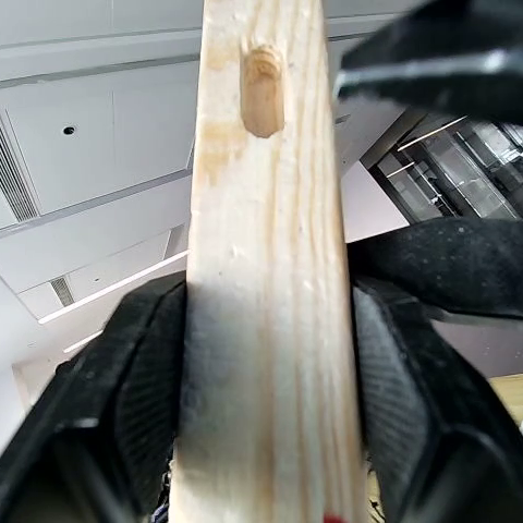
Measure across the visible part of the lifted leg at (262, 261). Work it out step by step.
Actual size ≈ 4.1 cm
Endpoints: (187, 261), (347, 261)
Size in pixels = 347 - 187 = 160 px
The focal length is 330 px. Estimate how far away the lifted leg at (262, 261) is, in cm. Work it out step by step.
Distance = focal length · actual size / size in pixels = 330 · 4.1 / 160 = 8.5 cm
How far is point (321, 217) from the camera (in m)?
0.086
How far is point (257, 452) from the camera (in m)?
0.071
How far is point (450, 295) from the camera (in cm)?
9.3
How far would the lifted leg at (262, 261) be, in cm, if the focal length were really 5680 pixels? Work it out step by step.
Distance = focal length · actual size / size in pixels = 5680 · 4.1 / 160 = 145.5 cm
